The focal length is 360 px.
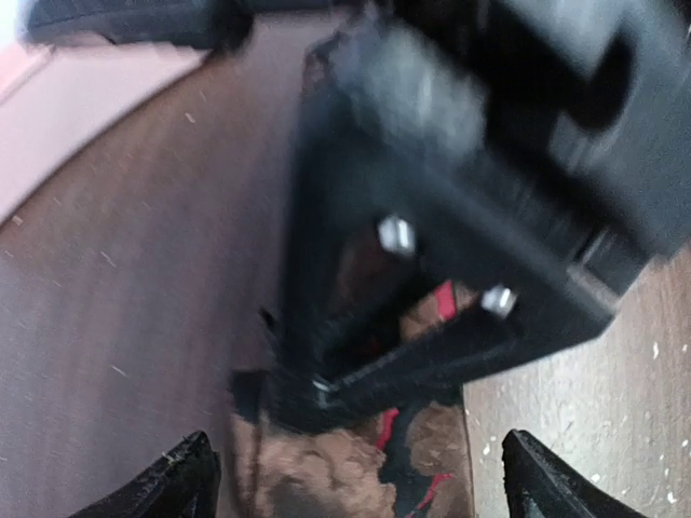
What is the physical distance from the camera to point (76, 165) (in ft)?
0.711

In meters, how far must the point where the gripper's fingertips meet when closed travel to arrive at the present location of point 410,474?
0.029

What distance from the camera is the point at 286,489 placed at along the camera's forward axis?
3.09 inches

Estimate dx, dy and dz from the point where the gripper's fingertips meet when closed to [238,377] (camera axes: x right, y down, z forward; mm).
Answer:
(-36, -21, 6)

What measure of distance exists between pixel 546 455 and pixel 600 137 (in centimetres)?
7.7

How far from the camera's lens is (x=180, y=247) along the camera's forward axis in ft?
0.559

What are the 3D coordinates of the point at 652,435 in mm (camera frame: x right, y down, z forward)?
(127, 71, 108)

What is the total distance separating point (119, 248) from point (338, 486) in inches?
6.87

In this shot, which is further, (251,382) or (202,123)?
(202,123)

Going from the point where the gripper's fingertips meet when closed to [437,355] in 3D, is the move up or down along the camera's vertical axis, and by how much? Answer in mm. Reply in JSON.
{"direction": "up", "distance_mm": 34}

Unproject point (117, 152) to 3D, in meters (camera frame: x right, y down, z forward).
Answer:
(-0.171, -0.084, 0.213)

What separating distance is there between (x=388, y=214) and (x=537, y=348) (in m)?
0.040

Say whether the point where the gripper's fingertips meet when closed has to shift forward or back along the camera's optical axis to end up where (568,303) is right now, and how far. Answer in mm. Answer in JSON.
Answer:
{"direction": "back", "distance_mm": 40}

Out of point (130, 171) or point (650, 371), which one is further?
point (130, 171)

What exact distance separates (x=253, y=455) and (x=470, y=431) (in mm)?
81

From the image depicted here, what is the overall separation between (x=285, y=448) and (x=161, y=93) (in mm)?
275

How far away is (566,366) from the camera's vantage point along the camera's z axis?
0.418 ft

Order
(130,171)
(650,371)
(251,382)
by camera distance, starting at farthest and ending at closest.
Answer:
(130,171) → (650,371) → (251,382)

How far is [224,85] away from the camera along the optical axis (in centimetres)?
22.5

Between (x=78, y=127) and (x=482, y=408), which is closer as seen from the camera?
(x=482, y=408)

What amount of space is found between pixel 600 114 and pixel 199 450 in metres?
0.107

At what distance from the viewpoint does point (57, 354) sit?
152mm

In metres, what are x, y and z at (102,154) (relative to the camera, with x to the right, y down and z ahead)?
(-0.188, -0.085, 0.215)

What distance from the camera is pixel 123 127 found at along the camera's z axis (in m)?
0.225

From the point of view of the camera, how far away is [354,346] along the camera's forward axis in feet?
0.295

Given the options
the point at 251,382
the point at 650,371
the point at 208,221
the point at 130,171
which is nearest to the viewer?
the point at 251,382

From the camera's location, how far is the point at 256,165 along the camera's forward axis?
187 millimetres
